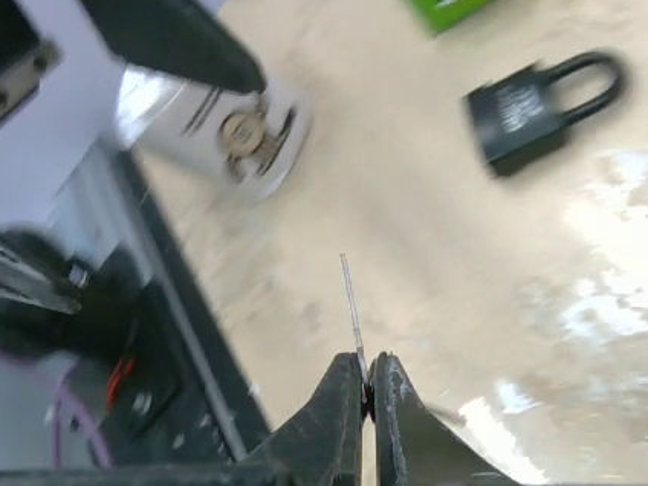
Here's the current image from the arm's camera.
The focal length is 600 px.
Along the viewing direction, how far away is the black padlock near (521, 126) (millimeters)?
336 millimeters.
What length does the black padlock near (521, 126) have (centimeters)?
8.5 centimeters.
